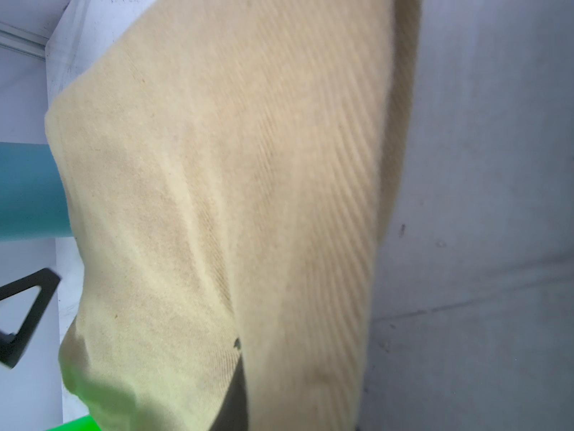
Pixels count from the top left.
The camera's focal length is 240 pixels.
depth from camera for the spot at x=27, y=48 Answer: 42.7 cm
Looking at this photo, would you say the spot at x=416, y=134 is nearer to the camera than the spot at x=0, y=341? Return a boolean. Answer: true
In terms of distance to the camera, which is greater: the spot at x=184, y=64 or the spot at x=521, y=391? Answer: the spot at x=184, y=64
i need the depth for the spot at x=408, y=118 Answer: 7.3 cm
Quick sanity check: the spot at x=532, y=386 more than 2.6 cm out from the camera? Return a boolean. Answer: true
